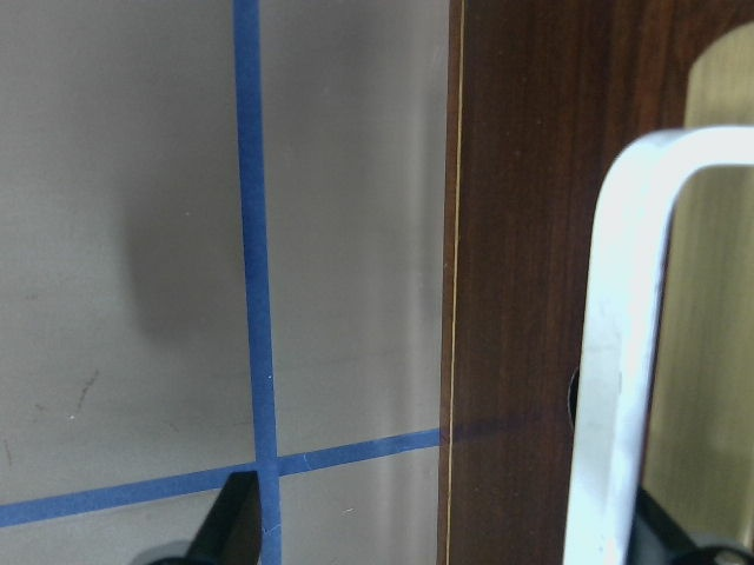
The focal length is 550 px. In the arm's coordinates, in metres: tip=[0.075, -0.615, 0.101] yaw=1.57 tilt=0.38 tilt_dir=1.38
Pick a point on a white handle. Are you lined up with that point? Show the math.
White handle: at (645, 181)
Spot straight below the gripper: (326, 369)
Gap right in the picture ≈ 0.036 m
Gap up in the picture ≈ 0.085 m
Picture right, in the arm's axes = (cos(yaw), sin(yaw)) = (cos(1.57), sin(1.57)) = (0.001, 1.000)
Picture up, in the arm's axes = (-sin(yaw), cos(yaw)) = (-1.000, 0.001)
Move = gap right · picture right + gap up · picture up = 0.036 · (0.001, 1.000) + 0.085 · (-1.000, 0.001) = (-0.085, 0.036) m
Target = tip + move = (0.075, -0.615) + (-0.085, 0.036) = (-0.010, -0.579) m
Length of the move = √((-0.085)² + 0.036²) = 0.092 m
Lined up (within 0.02 m)? 0.092 ≥ 0.02, so no
